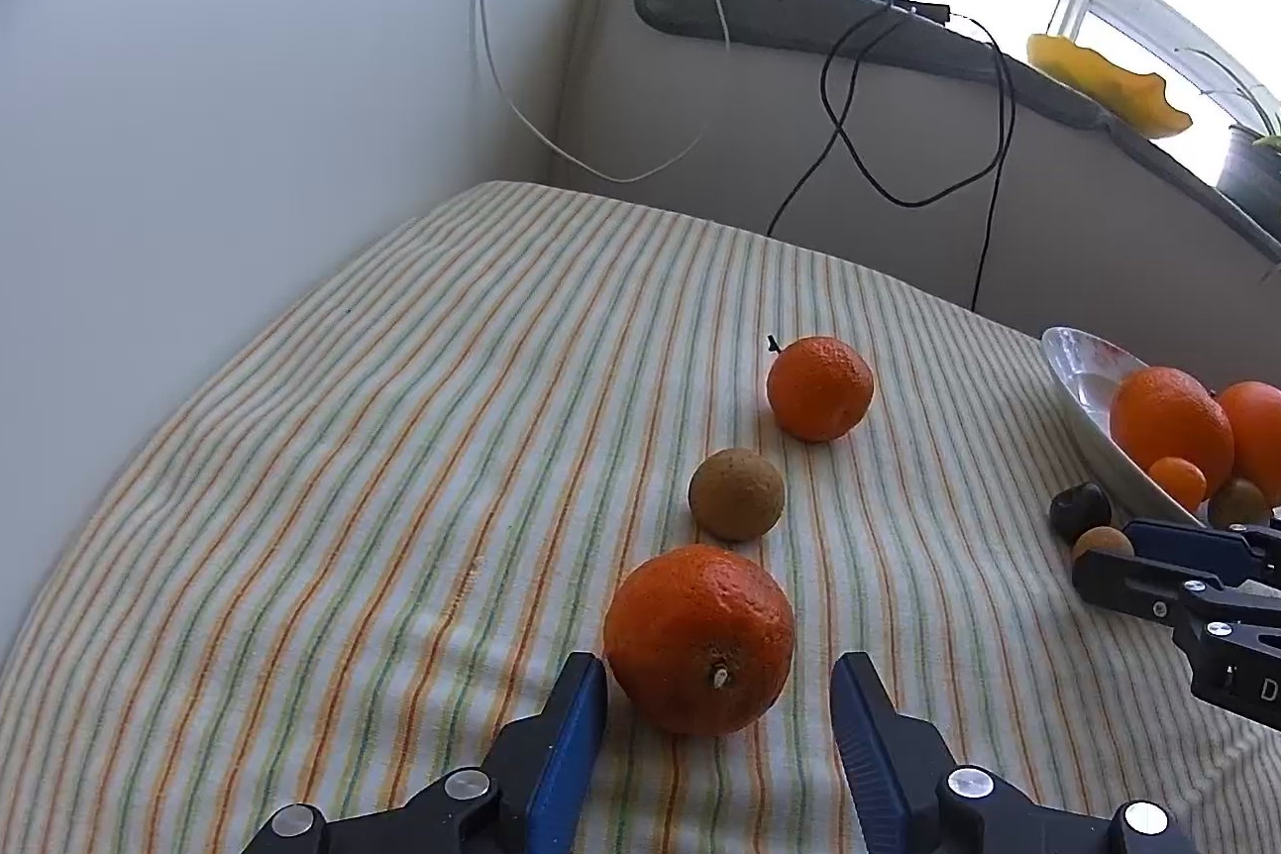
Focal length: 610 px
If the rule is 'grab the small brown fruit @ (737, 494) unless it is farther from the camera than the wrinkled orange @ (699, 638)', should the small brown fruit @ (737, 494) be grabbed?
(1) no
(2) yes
(1)
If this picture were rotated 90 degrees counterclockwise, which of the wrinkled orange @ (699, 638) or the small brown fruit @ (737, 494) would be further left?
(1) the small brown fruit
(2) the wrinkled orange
(1)
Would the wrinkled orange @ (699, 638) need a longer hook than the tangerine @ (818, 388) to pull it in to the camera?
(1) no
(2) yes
(1)
